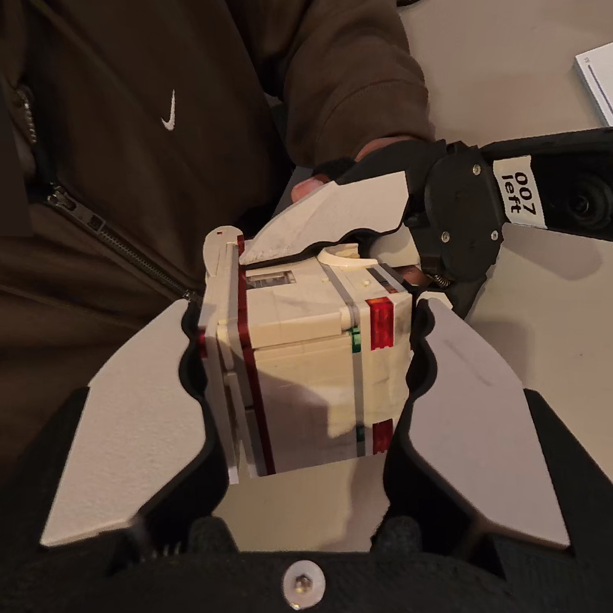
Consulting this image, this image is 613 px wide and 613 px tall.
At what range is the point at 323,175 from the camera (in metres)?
0.204

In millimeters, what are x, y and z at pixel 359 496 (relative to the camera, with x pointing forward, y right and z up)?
(270, 41, -142)

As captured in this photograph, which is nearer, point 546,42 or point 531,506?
point 531,506

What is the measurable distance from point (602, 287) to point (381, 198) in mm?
184

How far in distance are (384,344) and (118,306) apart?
0.786 ft

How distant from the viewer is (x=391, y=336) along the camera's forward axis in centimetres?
12.7

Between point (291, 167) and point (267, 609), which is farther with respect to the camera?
point (291, 167)

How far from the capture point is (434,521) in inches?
2.58

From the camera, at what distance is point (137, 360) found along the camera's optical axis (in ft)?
0.317

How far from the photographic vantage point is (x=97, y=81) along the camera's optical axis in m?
0.228

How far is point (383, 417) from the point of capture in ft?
0.455

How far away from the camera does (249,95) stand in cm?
32.6

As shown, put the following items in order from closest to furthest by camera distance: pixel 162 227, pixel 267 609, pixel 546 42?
pixel 267 609 < pixel 162 227 < pixel 546 42

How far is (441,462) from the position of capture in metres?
0.068

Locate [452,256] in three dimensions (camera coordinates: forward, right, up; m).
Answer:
(0.209, 0.083, 0.028)

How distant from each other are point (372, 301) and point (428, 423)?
0.181 ft

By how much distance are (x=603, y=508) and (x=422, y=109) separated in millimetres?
310

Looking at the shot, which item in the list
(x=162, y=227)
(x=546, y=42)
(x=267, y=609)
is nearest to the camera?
(x=267, y=609)

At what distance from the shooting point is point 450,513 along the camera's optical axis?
0.062 metres

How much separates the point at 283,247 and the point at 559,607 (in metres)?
0.140

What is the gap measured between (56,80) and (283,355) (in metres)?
0.214

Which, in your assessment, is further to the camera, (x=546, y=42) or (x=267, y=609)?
(x=546, y=42)

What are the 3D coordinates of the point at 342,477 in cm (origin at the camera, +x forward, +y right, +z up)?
(27.9, 2.9, -13.1)
